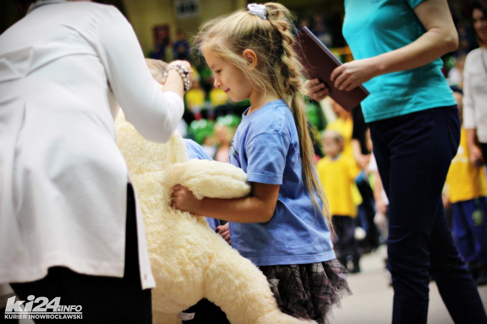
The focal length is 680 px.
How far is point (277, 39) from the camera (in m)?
2.024
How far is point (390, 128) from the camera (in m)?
2.110
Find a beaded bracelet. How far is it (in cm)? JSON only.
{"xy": [181, 73], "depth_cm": 181.1}
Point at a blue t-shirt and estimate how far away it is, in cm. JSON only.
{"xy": [294, 202], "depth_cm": 192.6}
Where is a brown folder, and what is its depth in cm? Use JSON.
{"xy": [324, 68], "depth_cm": 209.6}
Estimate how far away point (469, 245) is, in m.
3.635
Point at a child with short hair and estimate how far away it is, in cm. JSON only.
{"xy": [340, 195], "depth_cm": 456.3}
